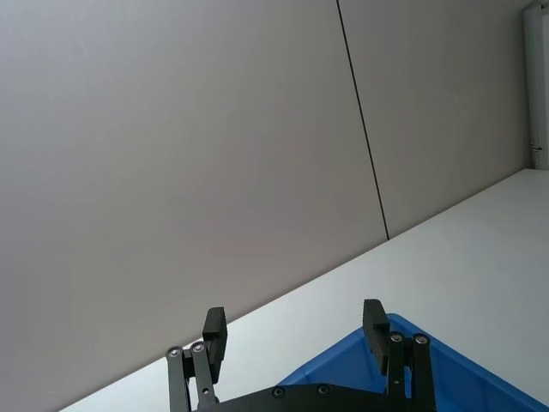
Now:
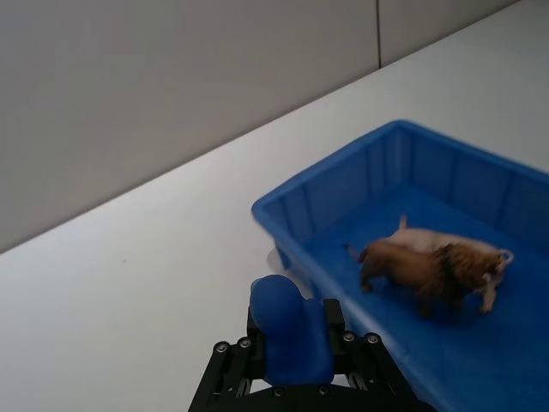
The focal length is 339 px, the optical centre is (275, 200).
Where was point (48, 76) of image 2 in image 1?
[114, 266]
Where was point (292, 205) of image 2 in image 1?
hidden
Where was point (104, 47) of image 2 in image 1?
[158, 242]
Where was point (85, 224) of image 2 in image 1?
[120, 390]
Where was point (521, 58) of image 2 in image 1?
[512, 235]
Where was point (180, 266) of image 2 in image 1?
out of view
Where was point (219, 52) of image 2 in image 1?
[247, 239]
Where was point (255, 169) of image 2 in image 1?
[273, 341]
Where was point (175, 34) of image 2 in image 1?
[213, 229]
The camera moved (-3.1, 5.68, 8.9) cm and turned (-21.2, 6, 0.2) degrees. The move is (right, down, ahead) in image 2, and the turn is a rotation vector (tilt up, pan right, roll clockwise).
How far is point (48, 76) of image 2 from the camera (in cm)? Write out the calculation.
Match in image 1: (114, 266)
Lens distortion: small
With the camera's turn undone = (114, 266) rotated by (21.2, -6, -0.2) degrees = (68, 140)
Parallax in y = 140 − 76 = 64 px
Pixels from centre = 140 − 200 = -60 px
Depth = (focal length × move down − pixels from centre × move ahead) ÷ parallax = (339 × 5.68 − (-60) × 8.9) ÷ 64 = (1925.52 − (-534)) ÷ 64 = 2459.52 ÷ 64 = 38.4 cm
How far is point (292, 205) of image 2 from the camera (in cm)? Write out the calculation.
Match in image 1: hidden, so can't triangulate
Depth ≈ 29.7 cm
